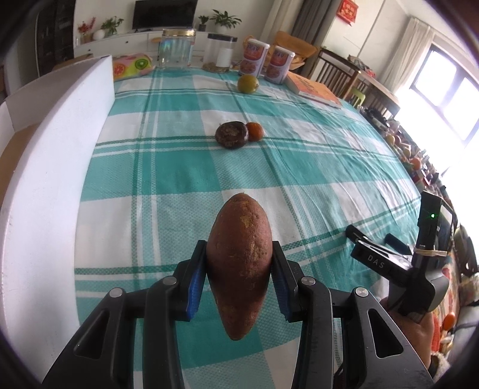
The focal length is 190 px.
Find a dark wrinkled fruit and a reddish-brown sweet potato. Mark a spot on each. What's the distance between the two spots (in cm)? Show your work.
Dark wrinkled fruit: pixel (232, 134), depth ≈ 24.4 cm
Reddish-brown sweet potato: pixel (239, 269), depth ≈ 9.2 cm
Gap across the image ≈ 12.6 cm
Depth gap = 24.4 − 9.2 = 15.2 cm
Total distance = √(gap across the image² + depth gap²) = √(12.6² + 15.2²) = 19.7 cm
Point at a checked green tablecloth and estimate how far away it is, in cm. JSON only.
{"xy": [168, 167], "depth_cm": 21.0}
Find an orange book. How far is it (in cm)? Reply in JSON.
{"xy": [314, 89], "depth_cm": 49.8}
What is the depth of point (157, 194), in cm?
18.6
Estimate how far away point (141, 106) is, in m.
0.268
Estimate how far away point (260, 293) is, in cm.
9.3
